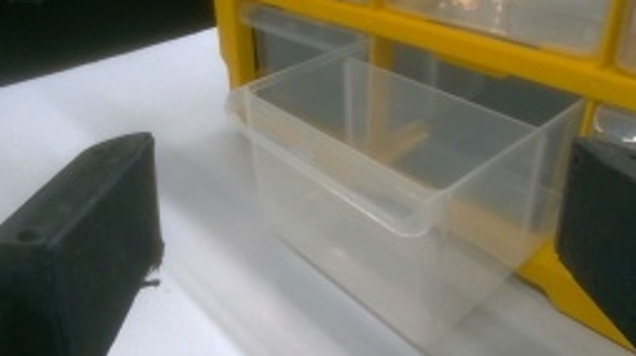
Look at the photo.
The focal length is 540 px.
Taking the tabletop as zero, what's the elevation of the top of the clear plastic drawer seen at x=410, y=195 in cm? About 10.6 cm.
